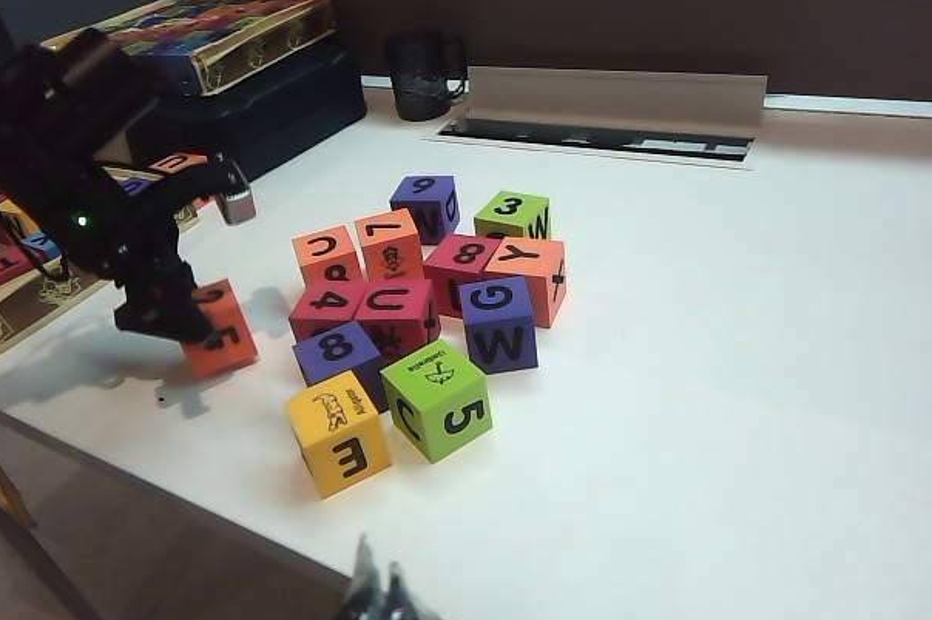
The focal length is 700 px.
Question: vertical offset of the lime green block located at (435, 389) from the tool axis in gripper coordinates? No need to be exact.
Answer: Move the gripper 0.19 metres down.

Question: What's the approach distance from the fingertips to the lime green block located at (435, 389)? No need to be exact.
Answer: Close to 0.29 metres.

